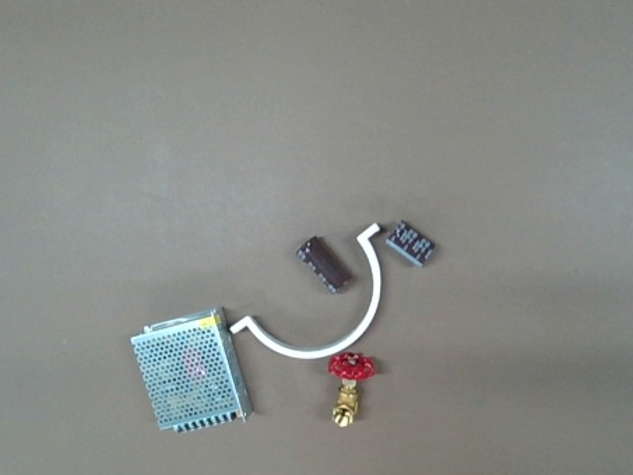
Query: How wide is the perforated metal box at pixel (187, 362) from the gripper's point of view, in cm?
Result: 10.2cm.
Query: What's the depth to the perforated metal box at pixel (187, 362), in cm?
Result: 59.2cm.
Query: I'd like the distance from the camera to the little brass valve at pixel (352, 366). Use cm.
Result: 58.3cm.
